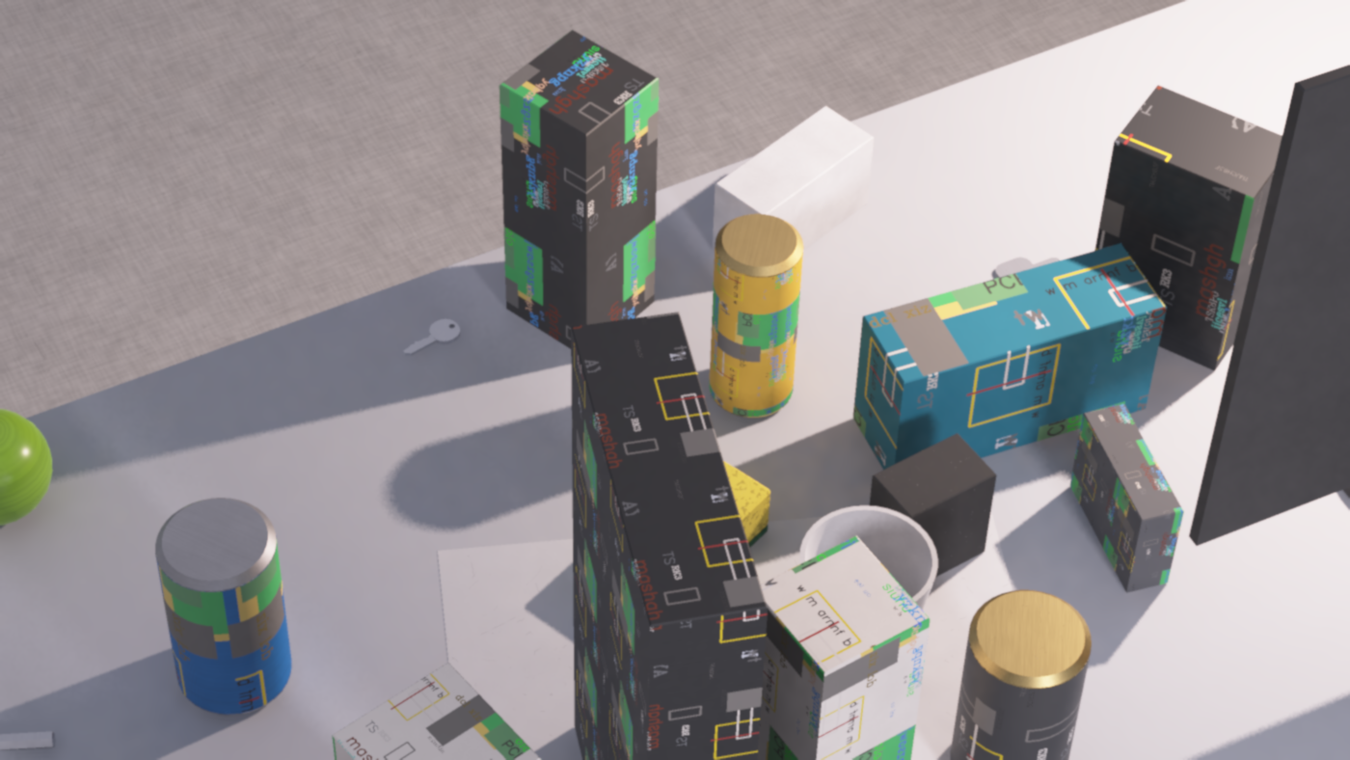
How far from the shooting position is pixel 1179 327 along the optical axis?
6.167ft

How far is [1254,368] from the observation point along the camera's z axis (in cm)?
155.4

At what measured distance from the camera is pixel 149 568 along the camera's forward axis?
1764mm

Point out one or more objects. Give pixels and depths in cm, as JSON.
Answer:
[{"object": "can", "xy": [225, 605], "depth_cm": 161.4}]

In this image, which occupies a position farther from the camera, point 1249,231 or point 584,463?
point 1249,231

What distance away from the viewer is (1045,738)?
63.31 inches

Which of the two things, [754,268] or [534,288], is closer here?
[754,268]

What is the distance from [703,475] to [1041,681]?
285 mm

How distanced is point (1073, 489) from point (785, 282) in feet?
0.734

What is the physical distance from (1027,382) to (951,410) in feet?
0.167

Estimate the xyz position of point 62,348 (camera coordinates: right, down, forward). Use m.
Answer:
(-0.572, -0.029, 2.766)

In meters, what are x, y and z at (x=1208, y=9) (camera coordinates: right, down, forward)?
(0.383, -0.266, 2.127)

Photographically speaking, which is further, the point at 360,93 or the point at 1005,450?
the point at 360,93

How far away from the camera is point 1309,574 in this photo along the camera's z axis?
70.02 inches

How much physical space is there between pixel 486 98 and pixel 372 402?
3.909 feet

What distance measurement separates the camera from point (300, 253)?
9.371 ft

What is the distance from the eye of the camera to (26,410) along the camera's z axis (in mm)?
2713

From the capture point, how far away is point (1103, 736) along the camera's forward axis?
66.74 inches
